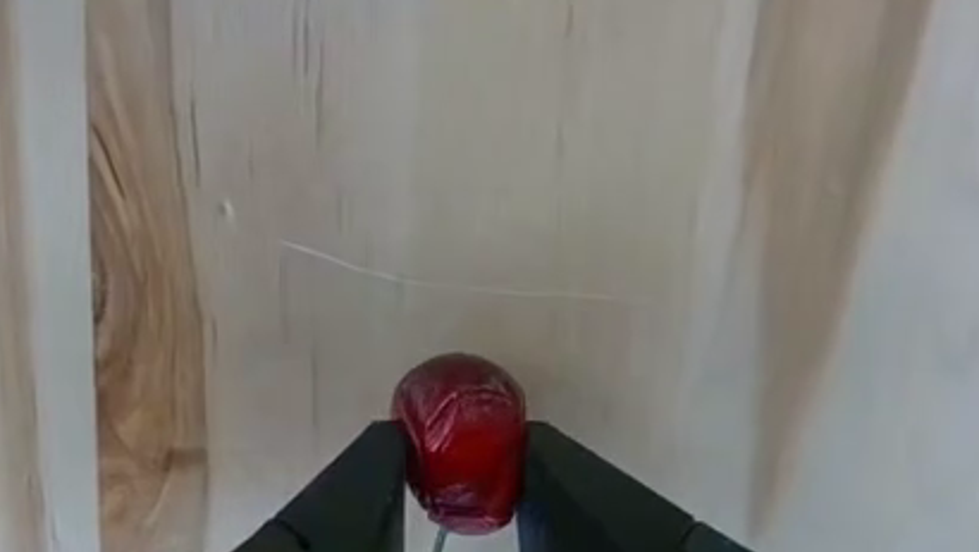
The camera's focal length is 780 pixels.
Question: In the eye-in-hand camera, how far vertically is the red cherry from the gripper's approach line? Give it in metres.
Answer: 0.014 m up

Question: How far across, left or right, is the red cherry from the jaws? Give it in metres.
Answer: 0.003 m to the left

